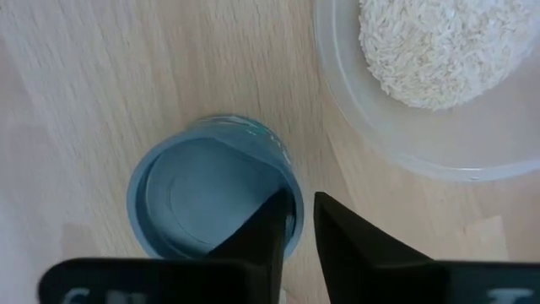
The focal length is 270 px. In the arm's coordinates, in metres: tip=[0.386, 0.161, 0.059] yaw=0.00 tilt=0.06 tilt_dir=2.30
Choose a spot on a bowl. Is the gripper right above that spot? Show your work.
Bowl: at (473, 142)
Spot straight below the gripper: (297, 202)
Error right in the picture ≈ 0.093 m
Error up in the picture ≈ 0.015 m
Picture right, in the arm's axes = (cos(yaw), sin(yaw)) = (cos(0.00), sin(0.00)) = (1.000, 0.000)
Picture up, in the arm's axes = (-sin(yaw), cos(yaw)) = (0.000, 1.000)
Move = error right × picture right + error up × picture up = 0.093 × (1.000, 0.000) + 0.015 × (0.000, 1.000) = (0.093, 0.015) m
Target = tip + move = (0.386, 0.161) + (0.093, 0.015) = (0.479, 0.176) m
Length of the move = √(0.093² + 0.015²) = 0.094 m
Lined up (within 0.02 m)? 0.094 ≥ 0.02, so no
